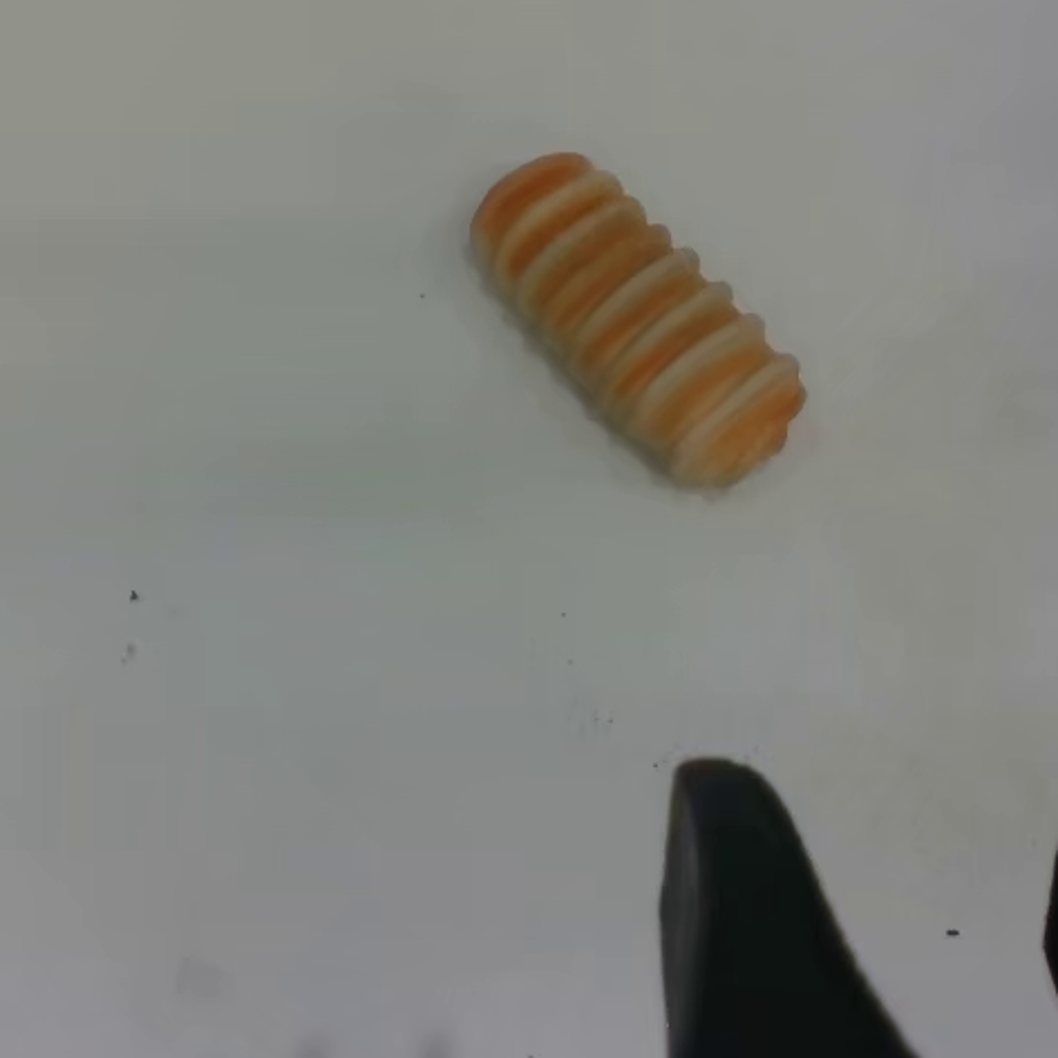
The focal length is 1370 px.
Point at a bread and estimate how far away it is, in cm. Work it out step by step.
Location: (640, 318)
Edge pixels: (495, 184), (769, 458)
Apparent size = sqrt((769 - 495)**2 + (458 - 184)**2) = 387 px
True size ~ 14.5 cm
Depth = focal length * true size / apparent size = 1370 * 14.5 / 387 = 51.3 cm
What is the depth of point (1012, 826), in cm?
46.2
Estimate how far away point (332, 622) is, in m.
0.485
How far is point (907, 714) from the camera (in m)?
0.476
